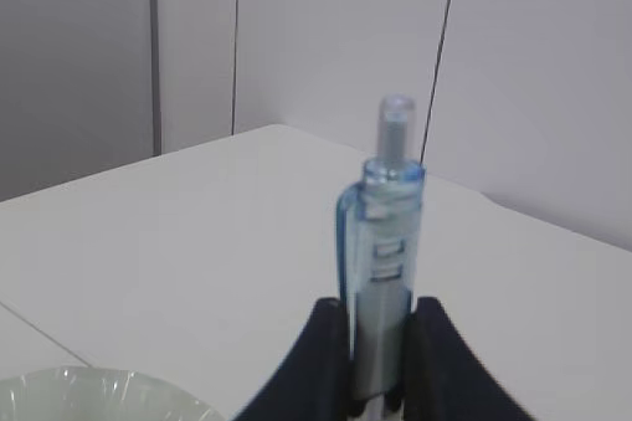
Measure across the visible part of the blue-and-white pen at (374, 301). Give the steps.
True size ≈ 1.3 cm
Edge pixels: (341, 299), (409, 305)
Apparent size = sqrt((409 - 341)^2 + (305 - 299)^2) = 68 px
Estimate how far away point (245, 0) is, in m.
1.117
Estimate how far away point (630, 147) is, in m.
0.820
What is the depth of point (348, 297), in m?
0.112
